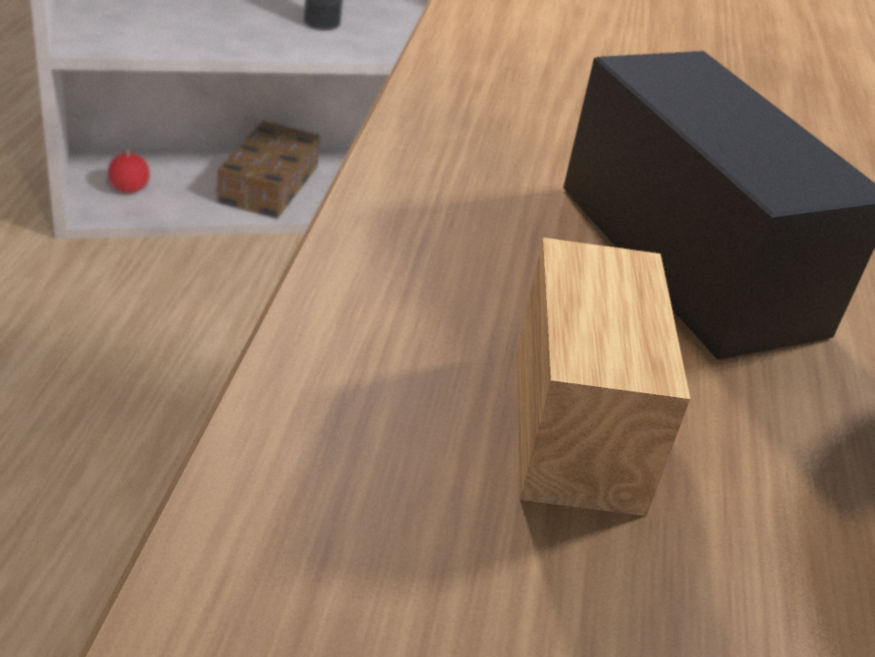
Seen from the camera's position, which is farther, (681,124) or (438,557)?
(681,124)

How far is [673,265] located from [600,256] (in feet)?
0.165

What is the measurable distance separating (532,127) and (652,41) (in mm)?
107

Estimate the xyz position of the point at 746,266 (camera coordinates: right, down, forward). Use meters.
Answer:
(0.076, -0.015, 0.263)

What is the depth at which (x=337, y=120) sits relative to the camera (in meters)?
1.754

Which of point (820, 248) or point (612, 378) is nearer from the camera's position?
point (612, 378)

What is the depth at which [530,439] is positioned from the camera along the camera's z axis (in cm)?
22.9

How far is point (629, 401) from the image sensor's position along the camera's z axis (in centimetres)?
21.3

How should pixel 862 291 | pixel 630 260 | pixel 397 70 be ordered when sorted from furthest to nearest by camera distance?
pixel 397 70
pixel 862 291
pixel 630 260

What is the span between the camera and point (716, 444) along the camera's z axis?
0.254m

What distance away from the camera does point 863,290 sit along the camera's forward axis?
31.7 cm

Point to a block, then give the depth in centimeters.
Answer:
(598, 379), 21.3 centimeters

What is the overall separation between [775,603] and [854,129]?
0.245 m

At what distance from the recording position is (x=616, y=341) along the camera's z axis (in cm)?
22.4

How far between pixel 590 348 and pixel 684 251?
7.7cm

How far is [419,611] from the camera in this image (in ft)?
0.674

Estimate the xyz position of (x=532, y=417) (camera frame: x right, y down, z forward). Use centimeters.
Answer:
(2.0, 1.9, 22.9)

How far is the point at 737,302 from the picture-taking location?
10.56 inches
